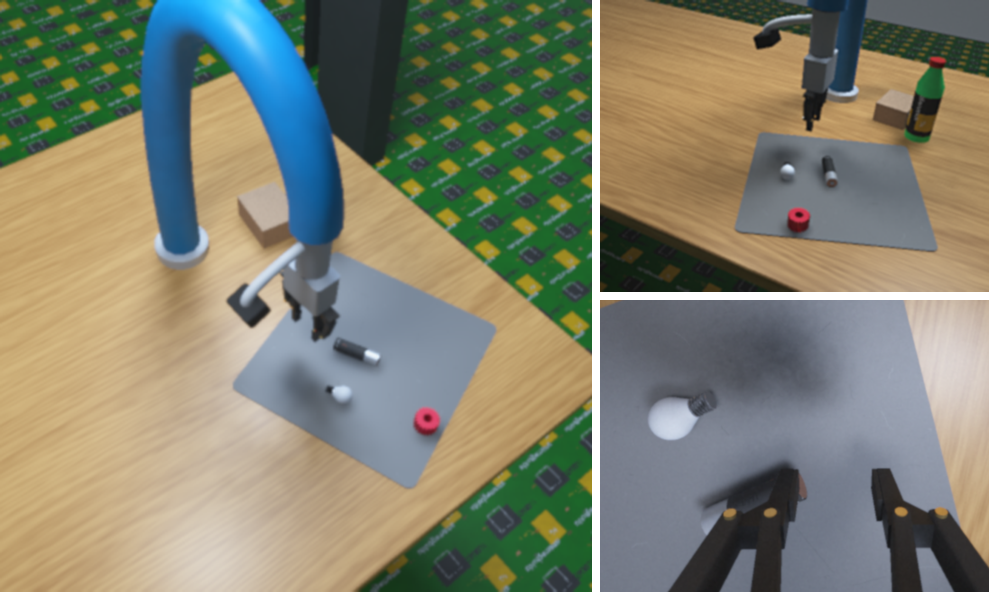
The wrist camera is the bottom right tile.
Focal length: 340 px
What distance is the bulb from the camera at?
194 mm

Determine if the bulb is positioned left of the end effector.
Yep

